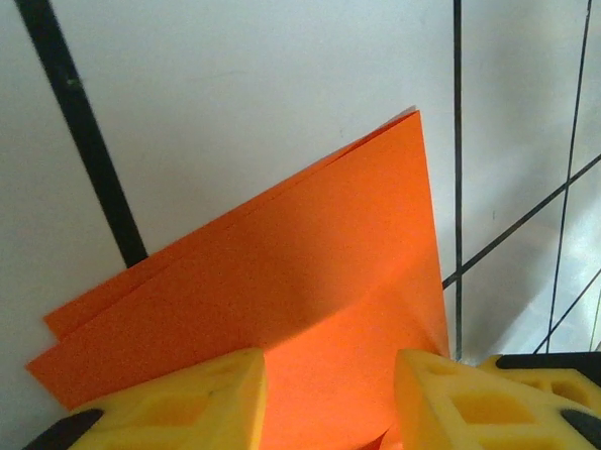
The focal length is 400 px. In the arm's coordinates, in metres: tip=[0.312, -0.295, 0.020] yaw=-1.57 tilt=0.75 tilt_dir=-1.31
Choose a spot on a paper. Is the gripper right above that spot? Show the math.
Paper: pixel (303, 270)
Where the gripper would land: (302, 350)
Error right in the picture ≈ 0.001 m
Error up in the picture ≈ 0.022 m
Picture right, in the arm's axes = (cos(yaw), sin(yaw)) = (cos(-1.57), sin(-1.57)) = (0.001, -1.000)
Picture up, in the arm's axes = (-sin(yaw), cos(yaw)) = (1.000, 0.001)
Move = error right * picture right + error up * picture up = 0.001 * (0.001, -1.000) + 0.022 * (1.000, 0.001) = (0.022, -0.001) m
Target = tip + move = (0.312, -0.295) + (0.022, -0.001) = (0.334, -0.296) m
Length of the move = sqrt(0.022^2 + (-0.001)^2) = 0.022 m
Lined up (within 0.02 m)? 0.022 >= 0.02, so no
